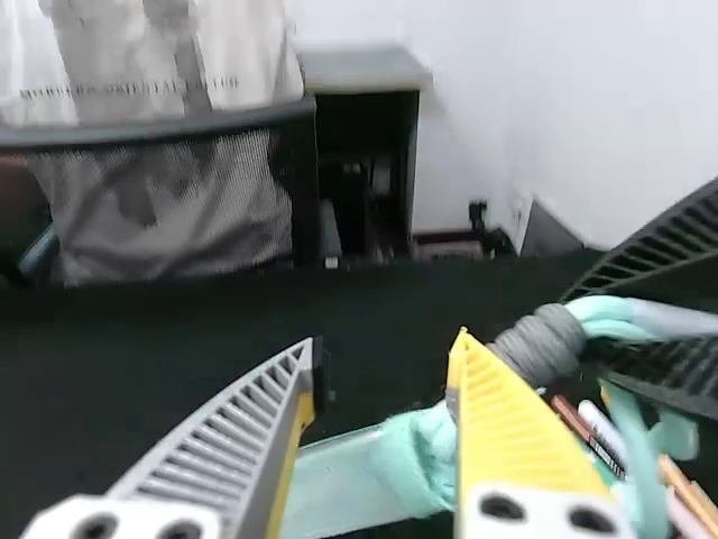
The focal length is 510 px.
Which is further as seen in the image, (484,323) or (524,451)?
(484,323)

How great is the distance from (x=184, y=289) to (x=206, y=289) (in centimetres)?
2.2

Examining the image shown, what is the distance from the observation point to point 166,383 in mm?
403

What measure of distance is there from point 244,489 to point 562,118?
1.513 metres

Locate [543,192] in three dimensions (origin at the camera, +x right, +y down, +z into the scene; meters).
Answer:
(0.591, -0.210, 1.540)

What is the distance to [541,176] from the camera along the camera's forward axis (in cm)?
154.4

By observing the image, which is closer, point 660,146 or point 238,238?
point 238,238

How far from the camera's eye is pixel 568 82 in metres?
1.358

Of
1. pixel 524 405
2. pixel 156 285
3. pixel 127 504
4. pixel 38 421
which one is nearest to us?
pixel 127 504

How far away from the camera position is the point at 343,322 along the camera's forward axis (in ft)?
1.509

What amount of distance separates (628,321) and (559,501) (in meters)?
0.100

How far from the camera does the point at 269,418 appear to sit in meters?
0.097

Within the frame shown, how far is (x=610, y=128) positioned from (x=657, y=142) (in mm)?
161

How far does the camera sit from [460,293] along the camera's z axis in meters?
0.492

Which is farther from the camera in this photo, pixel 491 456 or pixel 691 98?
pixel 691 98

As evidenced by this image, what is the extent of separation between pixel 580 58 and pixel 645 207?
0.441 m

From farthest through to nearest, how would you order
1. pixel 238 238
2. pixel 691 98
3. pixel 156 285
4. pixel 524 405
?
1. pixel 691 98
2. pixel 238 238
3. pixel 156 285
4. pixel 524 405

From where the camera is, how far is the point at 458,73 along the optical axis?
165.2 centimetres

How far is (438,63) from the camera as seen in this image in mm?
1639

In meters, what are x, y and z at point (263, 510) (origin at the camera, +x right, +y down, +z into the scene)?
(-0.014, 0.041, 0.085)

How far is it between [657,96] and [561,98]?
0.360 metres

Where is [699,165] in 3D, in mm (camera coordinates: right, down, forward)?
(664, -182, 963)

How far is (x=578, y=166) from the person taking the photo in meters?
1.346
